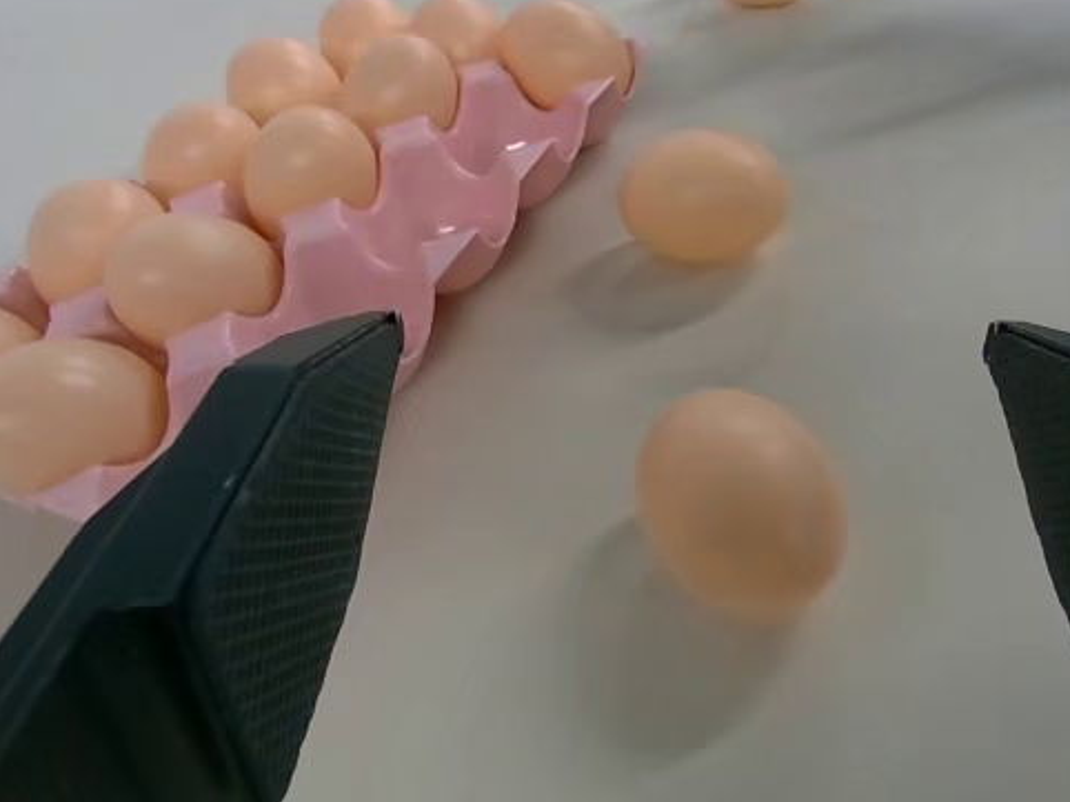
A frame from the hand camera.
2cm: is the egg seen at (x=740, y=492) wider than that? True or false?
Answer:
True
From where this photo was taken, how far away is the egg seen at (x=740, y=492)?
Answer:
0.156m
